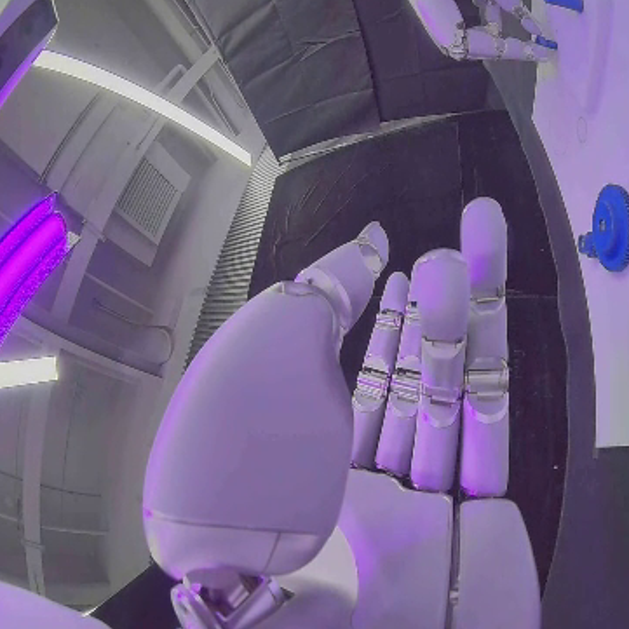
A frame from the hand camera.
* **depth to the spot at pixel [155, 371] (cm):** 138
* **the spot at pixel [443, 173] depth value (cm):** 81
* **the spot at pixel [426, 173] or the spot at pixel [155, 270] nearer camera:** spot at pixel [426, 173]
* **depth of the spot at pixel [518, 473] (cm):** 43
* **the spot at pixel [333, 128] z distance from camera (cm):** 114
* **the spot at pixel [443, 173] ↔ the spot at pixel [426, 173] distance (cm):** 7
